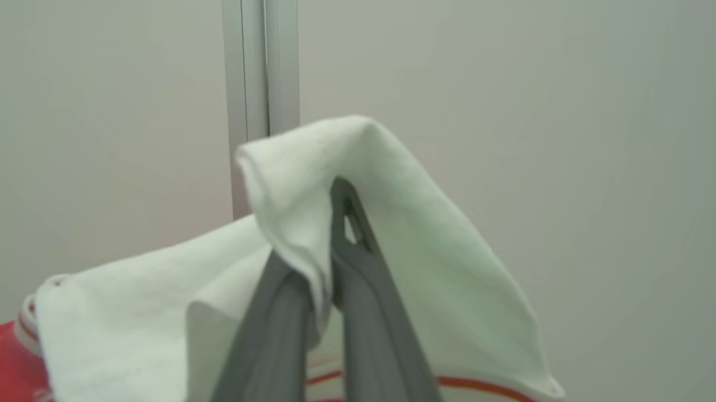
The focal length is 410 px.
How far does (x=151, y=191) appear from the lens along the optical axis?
394mm

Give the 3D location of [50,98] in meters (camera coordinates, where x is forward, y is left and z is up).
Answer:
(0.383, 0.316, 0.105)

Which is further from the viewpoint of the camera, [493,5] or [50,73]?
[50,73]

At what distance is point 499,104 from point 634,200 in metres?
0.14

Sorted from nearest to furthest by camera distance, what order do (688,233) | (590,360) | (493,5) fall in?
1. (493,5)
2. (688,233)
3. (590,360)

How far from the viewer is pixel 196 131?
1.251 ft

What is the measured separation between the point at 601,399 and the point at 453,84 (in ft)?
1.08

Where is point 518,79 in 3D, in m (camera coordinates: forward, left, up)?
(0.350, -0.138, 0.106)

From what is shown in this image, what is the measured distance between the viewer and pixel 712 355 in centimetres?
38.7

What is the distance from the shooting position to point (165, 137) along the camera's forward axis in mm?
383

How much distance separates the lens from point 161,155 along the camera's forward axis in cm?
38.7

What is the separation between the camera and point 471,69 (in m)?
0.35

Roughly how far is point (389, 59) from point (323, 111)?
0.247 ft

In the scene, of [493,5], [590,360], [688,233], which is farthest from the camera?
[590,360]

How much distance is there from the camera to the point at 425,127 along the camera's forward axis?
1.194ft

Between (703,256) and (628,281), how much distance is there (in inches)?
2.63

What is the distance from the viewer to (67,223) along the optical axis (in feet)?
1.33

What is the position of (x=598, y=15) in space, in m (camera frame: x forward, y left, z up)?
(0.334, -0.202, 0.156)

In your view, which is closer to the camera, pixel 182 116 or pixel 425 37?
pixel 425 37

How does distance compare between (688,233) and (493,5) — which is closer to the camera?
(493,5)

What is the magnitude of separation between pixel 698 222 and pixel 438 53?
0.27 m

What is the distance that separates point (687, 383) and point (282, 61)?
1.582 ft

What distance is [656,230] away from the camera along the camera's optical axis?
1.208 feet
